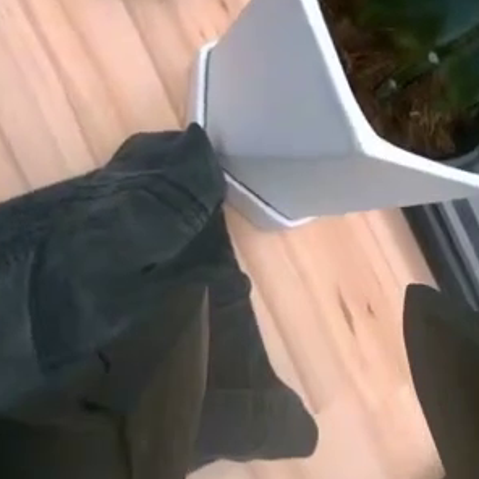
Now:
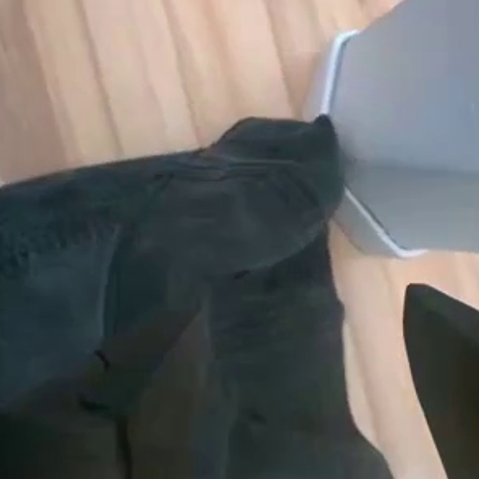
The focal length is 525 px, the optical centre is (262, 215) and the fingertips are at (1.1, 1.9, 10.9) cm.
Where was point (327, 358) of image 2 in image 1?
[241, 322]
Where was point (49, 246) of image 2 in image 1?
out of view
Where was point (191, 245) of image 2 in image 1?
[93, 253]
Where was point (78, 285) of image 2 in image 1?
[4, 304]
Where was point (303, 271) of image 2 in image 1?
[208, 253]
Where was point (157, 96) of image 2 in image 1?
[52, 129]
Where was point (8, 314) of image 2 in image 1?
out of view
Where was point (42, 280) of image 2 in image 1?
out of view
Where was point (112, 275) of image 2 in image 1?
[32, 290]
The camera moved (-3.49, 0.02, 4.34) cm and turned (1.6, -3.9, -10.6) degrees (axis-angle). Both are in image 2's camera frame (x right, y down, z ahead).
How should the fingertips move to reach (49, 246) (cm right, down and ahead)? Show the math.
In image 1: out of view, so can't triangulate
Depth by eye ~ 18.3 cm
Right of the camera = (x - centre x) * depth / focal length = (49 - 262) * 18.3 / 525 = -7.4 cm
Down from the camera = (y - centre y) * depth / focal length = (246 - 215) * 18.3 / 525 = 1.1 cm
From the fingertips = (right, down, depth) - fingertips = (-7.4, 1.1, 18.3) - (1.1, 1.9, 10.9) = (-8.5, -0.8, 7.4) cm
Between the fingers? no
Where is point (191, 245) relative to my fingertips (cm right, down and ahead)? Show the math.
In image 1: (93, 253)
Lens distortion: small
Without the rotation = (93, 253) rotated by (-1.6, 3.9, 10.6) degrees = (126, 239)
Parallax in x = 126 - 191 = -65 px
Pixels from centre = 126 - 262 = -136 px
Depth = (focal length * move right - pixels from centre * move ahead) / parallax = (525 * (-3.49) - (-136) * 4.34) / (-65) = (-1832.25 - (-590.24)) / (-65) = -1242.01 / (-65) = 19.1 cm
Right of the camera = (x - centre x) * depth / focal length = (191 - 262) * 19.1 / 525 = -2.6 cm
Down from the camera = (y - centre y) * depth / focal length = (245 - 215) * 19.1 / 525 = 1.1 cm
From the fingertips = (right, down, depth) - fingertips = (-2.6, 1.1, 19.1) - (1.1, 1.9, 10.9) = (-3.7, -0.8, 8.2) cm
Between the fingers? no
